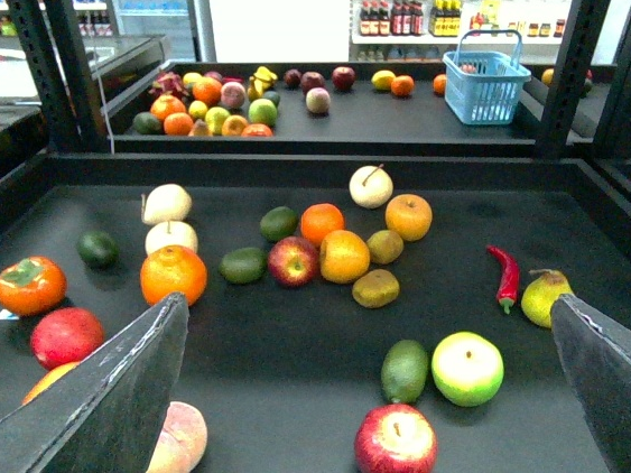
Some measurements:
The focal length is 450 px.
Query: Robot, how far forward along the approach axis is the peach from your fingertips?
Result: 19.2 cm
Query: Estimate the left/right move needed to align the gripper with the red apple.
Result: Right by 5.7 cm
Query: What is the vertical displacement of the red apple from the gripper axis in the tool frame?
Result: Down by 34.5 cm
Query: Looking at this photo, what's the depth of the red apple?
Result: 43.5 cm
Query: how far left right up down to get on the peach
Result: Left by 15.9 cm / down by 34.8 cm
